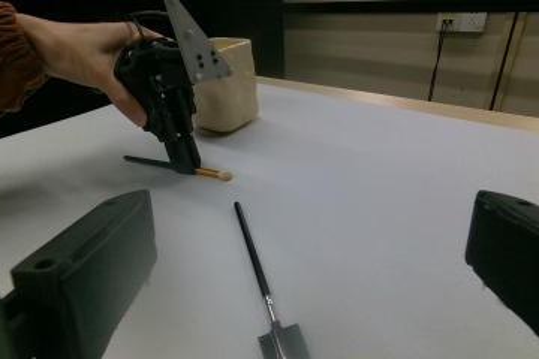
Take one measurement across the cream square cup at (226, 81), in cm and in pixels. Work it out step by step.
True size ≈ 13.4 cm
Edge pixels: (224, 132), (228, 38)
Size in the image = sqrt((228 - 224)^2 + (132 - 38)^2) = 94 px
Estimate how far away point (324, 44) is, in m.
1.615
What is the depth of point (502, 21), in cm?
117.6
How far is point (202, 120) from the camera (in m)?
0.447
